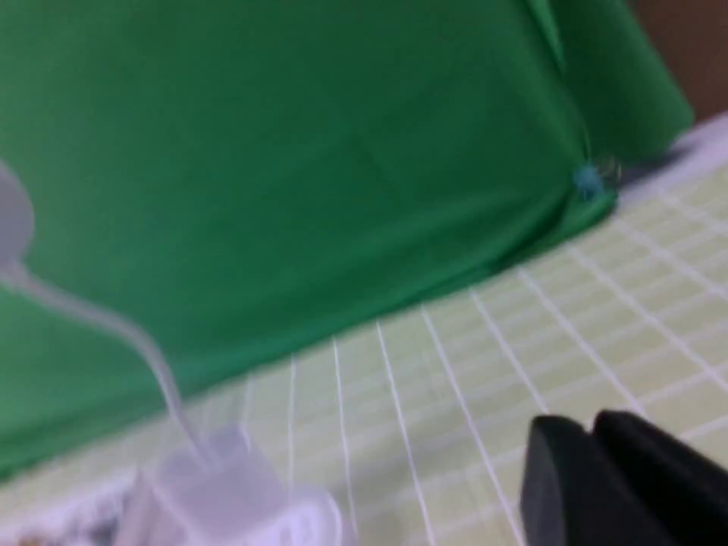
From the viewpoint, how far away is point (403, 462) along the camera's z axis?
1.591 ft

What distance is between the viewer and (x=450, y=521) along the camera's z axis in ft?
1.366

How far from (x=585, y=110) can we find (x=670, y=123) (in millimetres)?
85

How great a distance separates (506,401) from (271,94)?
330mm

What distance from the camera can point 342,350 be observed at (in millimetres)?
684

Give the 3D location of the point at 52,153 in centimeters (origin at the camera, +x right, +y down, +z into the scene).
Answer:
(-28.1, -10.8, 61.2)

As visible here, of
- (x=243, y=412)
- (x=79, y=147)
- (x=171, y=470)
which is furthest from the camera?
(x=243, y=412)

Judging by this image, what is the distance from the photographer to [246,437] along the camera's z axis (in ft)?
1.423

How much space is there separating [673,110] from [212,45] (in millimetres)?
431

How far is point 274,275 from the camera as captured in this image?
68.1 centimetres

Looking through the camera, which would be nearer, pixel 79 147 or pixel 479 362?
pixel 479 362

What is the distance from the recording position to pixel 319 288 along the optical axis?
69.1 centimetres

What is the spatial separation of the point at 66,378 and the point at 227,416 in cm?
18.3

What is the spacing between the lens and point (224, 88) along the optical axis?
603 millimetres

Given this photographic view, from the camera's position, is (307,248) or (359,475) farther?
(307,248)

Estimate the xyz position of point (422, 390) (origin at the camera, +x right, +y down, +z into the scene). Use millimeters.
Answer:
(47, 95, 557)

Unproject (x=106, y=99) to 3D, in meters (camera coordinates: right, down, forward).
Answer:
(-0.226, -0.152, 0.598)

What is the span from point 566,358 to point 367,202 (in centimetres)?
24.4

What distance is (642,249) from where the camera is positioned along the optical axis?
594 millimetres

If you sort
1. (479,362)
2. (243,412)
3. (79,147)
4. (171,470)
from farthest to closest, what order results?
(243,412)
(79,147)
(479,362)
(171,470)

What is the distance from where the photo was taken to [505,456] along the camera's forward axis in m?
0.445

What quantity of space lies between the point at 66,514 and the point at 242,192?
316 mm

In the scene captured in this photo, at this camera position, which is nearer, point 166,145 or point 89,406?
point 166,145
